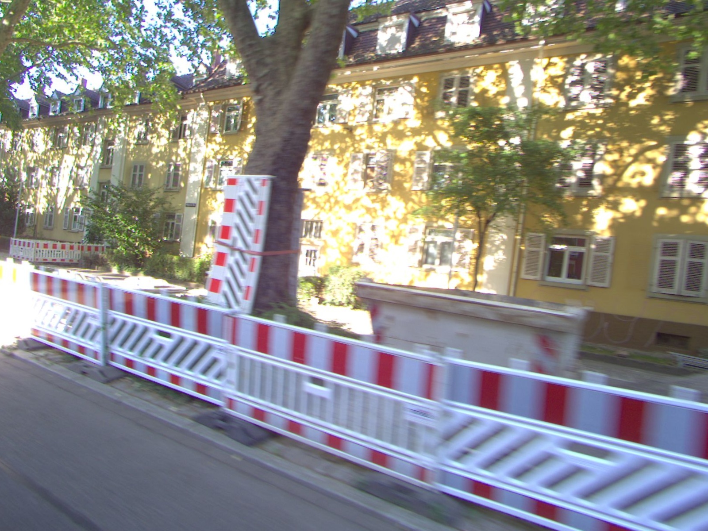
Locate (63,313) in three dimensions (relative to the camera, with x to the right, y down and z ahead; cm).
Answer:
(-434, 69, 634)

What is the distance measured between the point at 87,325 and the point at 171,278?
1345 cm

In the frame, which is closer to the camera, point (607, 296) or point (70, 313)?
point (70, 313)

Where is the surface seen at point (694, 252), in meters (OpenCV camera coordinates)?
(10.04, -0.36, 13.29)

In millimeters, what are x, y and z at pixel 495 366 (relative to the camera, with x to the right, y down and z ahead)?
(1196, 824, 3720)

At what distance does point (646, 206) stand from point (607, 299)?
3.00m

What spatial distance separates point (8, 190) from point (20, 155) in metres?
3.12

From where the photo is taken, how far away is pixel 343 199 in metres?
19.4

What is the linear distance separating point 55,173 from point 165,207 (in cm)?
1374

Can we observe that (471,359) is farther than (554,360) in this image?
Yes

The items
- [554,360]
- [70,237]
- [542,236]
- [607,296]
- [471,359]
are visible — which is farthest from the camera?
[70,237]

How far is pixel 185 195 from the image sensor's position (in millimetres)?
25160

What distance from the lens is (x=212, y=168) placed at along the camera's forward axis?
76.9ft

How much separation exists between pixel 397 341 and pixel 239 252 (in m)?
3.14

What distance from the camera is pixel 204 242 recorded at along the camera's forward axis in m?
23.4

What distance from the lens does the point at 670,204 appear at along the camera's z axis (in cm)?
1382

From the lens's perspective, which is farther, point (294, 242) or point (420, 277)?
point (420, 277)

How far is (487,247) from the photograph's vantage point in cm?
1622

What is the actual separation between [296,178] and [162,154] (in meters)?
23.2

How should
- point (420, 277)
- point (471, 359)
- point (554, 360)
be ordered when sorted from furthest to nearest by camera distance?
1. point (420, 277)
2. point (471, 359)
3. point (554, 360)

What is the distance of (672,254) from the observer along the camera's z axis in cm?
1360

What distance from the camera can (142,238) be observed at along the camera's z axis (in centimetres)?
2228

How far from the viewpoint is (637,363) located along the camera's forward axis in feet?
36.1
